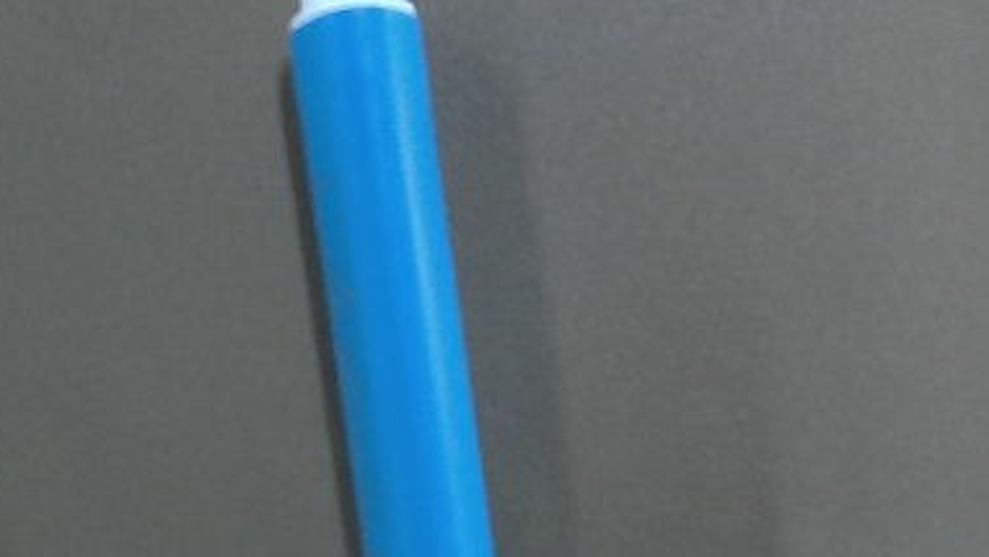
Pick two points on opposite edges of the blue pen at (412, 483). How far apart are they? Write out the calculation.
Physical span ≈ 1.6 cm
Edges: (352, 492), (482, 474)
Span in pixels = √((482 − 352)² + (492 − 474)²) = 131 px
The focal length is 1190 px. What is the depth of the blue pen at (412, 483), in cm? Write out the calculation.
Distance from the camera = focal length × physical span / span in pixels = 1190 × 1.6 / 131 = 14.5 cm
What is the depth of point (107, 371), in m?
0.15
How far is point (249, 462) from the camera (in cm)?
15.0
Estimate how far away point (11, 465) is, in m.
0.15
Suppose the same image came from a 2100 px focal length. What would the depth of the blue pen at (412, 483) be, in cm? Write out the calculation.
Distance from the camera = focal length × physical span / span in pixels = 2100 × 1.6 / 131 = 25.6 cm
